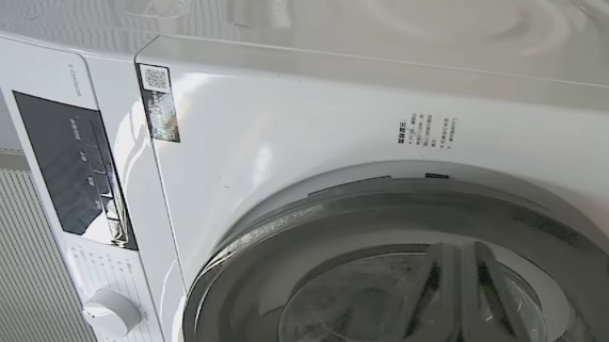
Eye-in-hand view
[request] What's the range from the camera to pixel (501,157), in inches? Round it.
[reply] 17 inches
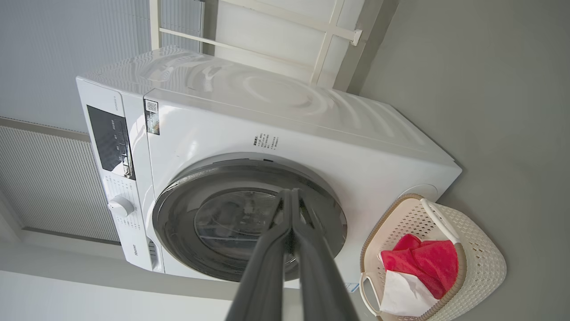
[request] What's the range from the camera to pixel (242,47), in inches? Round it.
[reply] 49 inches
